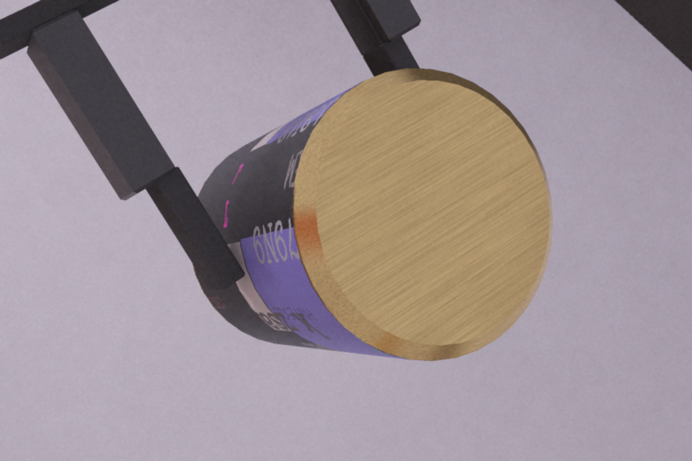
Estimate the distance between the camera and the can @ [385, 221]. I need it in mm. Return JSON. -> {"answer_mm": 218}
What's the additional depth of the spot at [38, 413] compared with the spot at [61, 67], in mm? Return JSON. -> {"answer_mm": 360}
Distance from camera: which is greater, the spot at [410, 56] or the spot at [555, 57]? Return JSON. -> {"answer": "spot at [555, 57]"}
Relative to the camera, is the spot at [577, 72] nearer than the spot at [533, 215]? Return JSON. -> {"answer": false}
Quick one: depth of the spot at [511, 166], in mm? Return JSON. -> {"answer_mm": 234}
